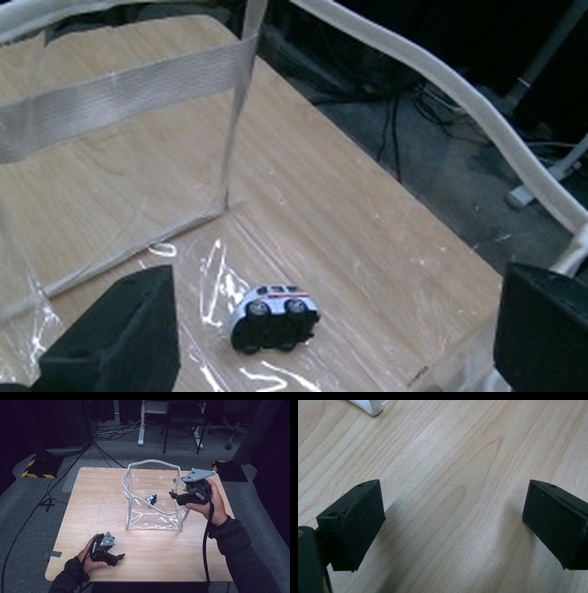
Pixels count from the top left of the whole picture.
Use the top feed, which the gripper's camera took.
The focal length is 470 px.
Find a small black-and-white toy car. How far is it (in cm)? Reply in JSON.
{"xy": [272, 318], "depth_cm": 32.5}
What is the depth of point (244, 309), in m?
0.320
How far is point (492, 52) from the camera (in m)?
2.634
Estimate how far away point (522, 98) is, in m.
2.601
